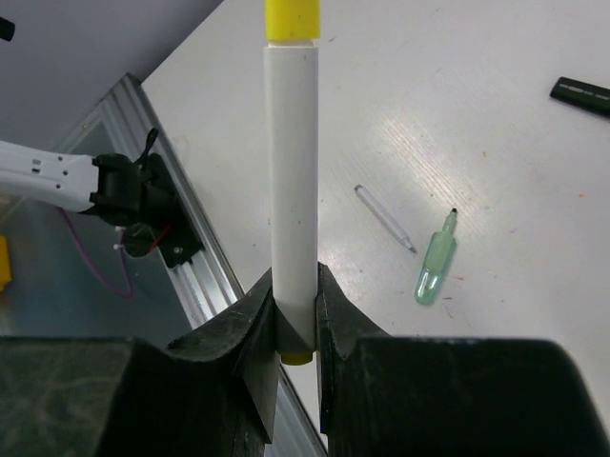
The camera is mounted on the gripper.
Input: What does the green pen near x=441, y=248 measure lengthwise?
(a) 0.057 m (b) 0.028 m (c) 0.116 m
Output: c
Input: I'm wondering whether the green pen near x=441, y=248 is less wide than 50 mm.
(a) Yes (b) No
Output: a
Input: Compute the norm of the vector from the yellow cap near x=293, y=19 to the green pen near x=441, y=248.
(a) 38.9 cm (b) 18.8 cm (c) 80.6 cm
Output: a
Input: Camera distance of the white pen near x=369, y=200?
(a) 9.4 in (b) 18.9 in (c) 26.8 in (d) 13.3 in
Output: b
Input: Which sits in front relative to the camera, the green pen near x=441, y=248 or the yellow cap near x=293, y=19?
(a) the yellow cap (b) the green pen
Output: a
